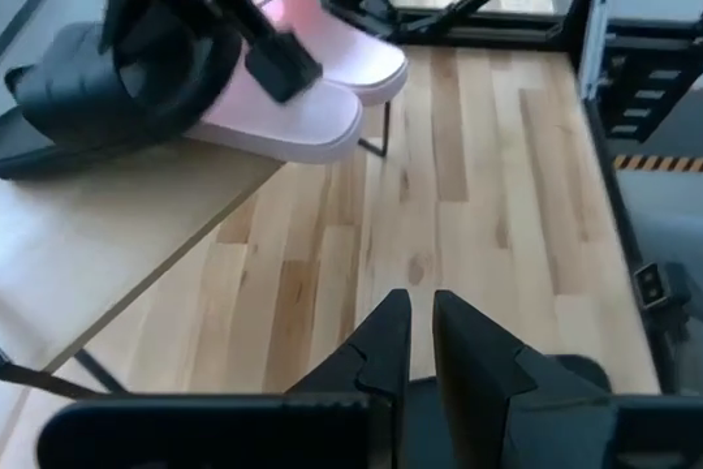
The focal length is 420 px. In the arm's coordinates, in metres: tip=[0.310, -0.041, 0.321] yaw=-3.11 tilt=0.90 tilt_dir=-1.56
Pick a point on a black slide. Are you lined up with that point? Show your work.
Black slide: at (110, 98)
Spot straight below the gripper: (390, 447)
Offset right in the image ≈ -0.175 m
Offset up in the image ≈ 0.160 m
Image right, in the arm's axes = (cos(yaw), sin(yaw)) = (cos(-3.11), sin(-3.11)) = (-1.000, -0.032)
Image up, in the arm's axes = (-sin(yaw), cos(yaw)) = (0.032, -1.000)
Move = offset right × image right + offset up × image up = -0.175 × (-1.000, -0.032) + 0.160 × (0.032, -1.000) = (0.180, -0.154) m
Target = tip + move = (0.310, -0.041) + (0.180, -0.154) = (0.490, -0.195) m
Distance to move = √(0.180² + (-0.154)²) = 0.237 m
Lined up (within 0.02 m)? 0.237 ≥ 0.02, so no
